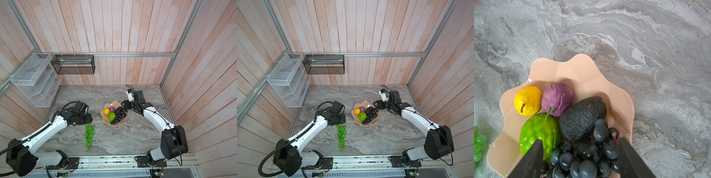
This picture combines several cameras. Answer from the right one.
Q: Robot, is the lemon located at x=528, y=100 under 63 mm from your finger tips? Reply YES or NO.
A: NO.
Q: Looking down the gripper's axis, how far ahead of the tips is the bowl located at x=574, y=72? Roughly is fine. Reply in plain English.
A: The along-axis distance from the fingertips to the bowl located at x=574, y=72 works out to 162 mm.
